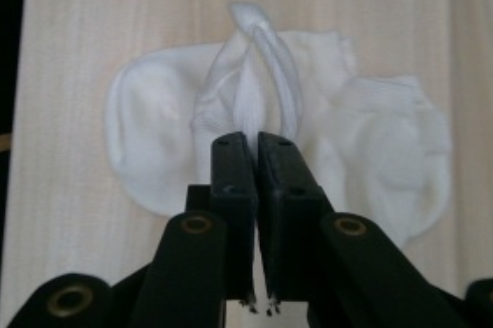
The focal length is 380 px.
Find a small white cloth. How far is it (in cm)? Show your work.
Pixel: (376, 109)
Edge pixels: (109, 97), (450, 140)
Apparent size = sqrt((450 - 109)^2 + (140 - 97)^2) = 344 px
Actual size ≈ 16.0 cm
Distance from the camera = focal length * actual size / apparent size = 380 * 16.0 / 344 = 17.7 cm
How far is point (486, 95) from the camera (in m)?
0.18
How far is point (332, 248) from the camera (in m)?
0.07
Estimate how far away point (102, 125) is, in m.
0.18
